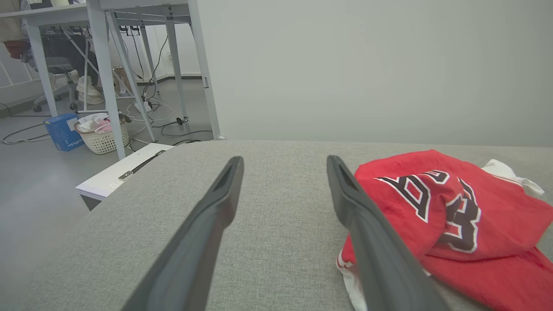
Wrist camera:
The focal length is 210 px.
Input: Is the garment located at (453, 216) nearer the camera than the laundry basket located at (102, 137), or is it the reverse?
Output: garment
